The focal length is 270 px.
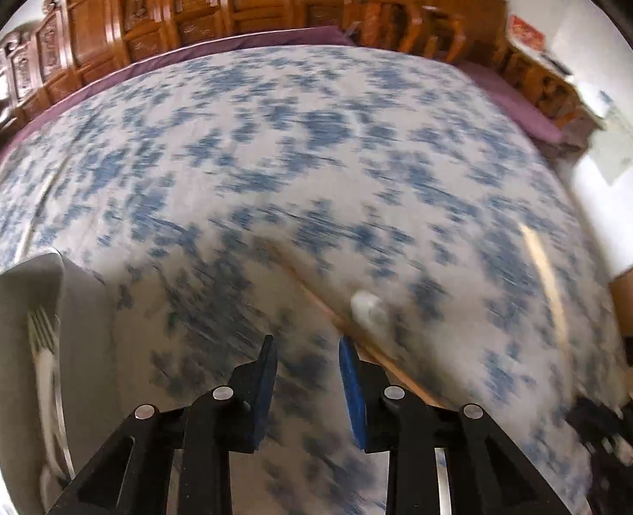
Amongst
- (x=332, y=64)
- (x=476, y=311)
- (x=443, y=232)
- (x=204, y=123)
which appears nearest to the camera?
(x=476, y=311)

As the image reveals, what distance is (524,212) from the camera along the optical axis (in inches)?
8.54

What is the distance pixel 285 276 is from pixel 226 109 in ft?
0.69

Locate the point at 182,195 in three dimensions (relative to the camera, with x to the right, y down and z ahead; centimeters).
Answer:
(-10.6, -5.1, 18.7)

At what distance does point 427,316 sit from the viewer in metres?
0.16

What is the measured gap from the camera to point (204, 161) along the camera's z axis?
0.20 meters

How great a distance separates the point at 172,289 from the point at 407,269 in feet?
0.52

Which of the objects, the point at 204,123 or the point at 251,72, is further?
the point at 251,72

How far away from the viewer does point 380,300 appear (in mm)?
161

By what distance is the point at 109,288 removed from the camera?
14.8cm

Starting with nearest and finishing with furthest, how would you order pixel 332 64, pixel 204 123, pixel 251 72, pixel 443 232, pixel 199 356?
pixel 199 356, pixel 443 232, pixel 204 123, pixel 251 72, pixel 332 64

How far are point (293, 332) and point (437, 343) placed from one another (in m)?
0.09

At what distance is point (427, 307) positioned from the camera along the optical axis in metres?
0.16

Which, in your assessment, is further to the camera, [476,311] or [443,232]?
[443,232]

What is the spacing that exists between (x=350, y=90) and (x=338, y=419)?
0.34 metres

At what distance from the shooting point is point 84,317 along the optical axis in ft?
0.35

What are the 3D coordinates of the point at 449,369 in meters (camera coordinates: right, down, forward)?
(0.086, 0.070, 0.143)

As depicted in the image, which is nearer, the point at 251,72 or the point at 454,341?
the point at 454,341

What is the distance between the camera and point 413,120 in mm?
261

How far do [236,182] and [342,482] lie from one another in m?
0.22

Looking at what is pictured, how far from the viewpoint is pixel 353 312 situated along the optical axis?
0.16 m

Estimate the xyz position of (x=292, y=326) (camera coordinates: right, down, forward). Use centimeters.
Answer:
(-1.4, 4.0, 14.9)

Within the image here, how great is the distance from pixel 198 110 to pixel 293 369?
0.28 m
